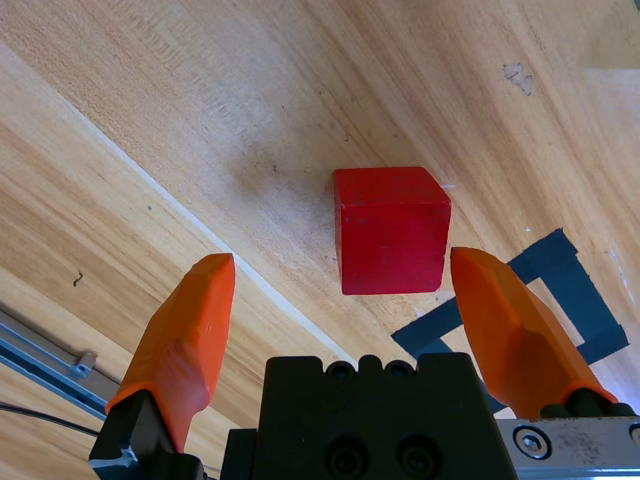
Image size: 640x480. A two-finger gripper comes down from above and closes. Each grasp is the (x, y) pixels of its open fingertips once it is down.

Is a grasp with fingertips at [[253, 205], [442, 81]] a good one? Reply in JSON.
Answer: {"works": false, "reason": "slips"}

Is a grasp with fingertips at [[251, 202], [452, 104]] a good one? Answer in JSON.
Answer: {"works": false, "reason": "slips"}

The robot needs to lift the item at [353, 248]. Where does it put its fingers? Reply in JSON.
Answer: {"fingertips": [[311, 224], [456, 219]]}

